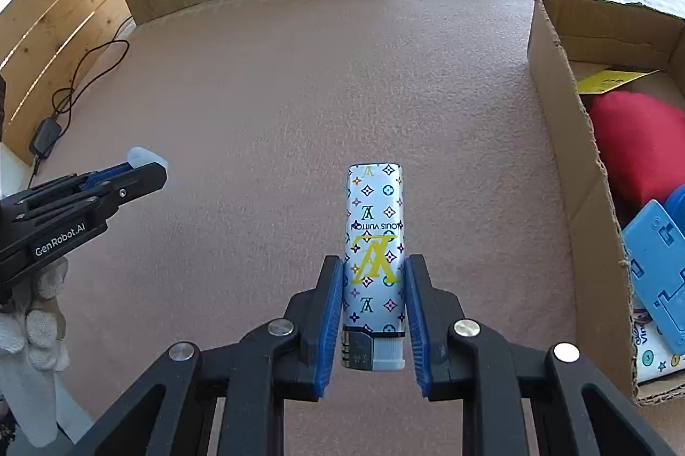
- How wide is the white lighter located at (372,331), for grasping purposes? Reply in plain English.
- To grasp the white lighter located at (372,331), the gripper must open about 2.2 cm.
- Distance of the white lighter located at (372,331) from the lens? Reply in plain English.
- Seen from the camera, the white lighter located at (372,331) lies at a depth of 10.8 cm.
